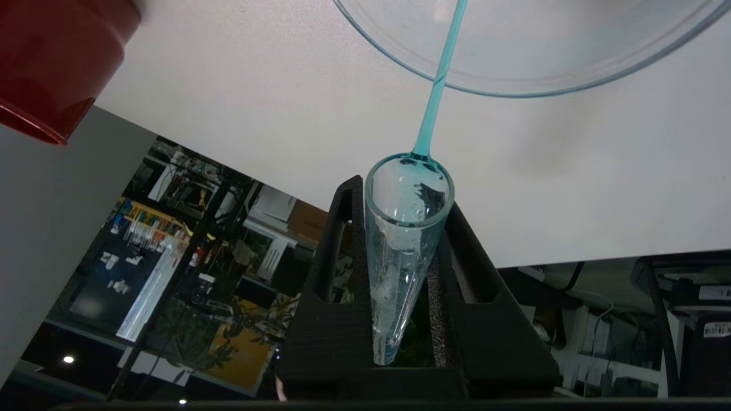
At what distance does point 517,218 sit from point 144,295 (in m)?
3.765

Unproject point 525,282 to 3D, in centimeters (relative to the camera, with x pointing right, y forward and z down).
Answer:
(85.3, 191.1, 41.8)

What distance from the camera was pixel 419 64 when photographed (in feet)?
0.378

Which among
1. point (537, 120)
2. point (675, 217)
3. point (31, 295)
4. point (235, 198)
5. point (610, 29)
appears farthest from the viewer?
point (235, 198)

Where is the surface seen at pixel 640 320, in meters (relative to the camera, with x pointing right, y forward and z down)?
(2.062, 2.700, 0.873)

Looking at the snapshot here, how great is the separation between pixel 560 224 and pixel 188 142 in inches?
16.12

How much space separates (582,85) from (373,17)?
0.201 feet

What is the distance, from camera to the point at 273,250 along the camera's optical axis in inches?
114.72

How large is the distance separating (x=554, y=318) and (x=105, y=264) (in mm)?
3770

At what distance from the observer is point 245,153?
403mm

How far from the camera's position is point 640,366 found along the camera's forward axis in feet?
8.517

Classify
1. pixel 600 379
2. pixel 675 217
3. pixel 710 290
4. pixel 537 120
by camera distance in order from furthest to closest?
pixel 600 379 > pixel 710 290 > pixel 675 217 > pixel 537 120

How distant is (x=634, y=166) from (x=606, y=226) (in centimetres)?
7.5

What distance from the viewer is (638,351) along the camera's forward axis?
103.76 inches

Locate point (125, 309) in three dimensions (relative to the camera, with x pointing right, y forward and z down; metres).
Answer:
(-2.202, 3.398, 0.991)

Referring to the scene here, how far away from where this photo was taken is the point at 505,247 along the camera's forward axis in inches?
13.73

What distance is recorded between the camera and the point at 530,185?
0.231 m

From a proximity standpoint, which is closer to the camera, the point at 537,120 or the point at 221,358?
the point at 537,120

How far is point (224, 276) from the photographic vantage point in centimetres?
271.5

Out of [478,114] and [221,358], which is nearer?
[478,114]

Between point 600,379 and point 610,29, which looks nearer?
point 610,29

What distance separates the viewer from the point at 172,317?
3010 mm

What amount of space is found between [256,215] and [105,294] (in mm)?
1905
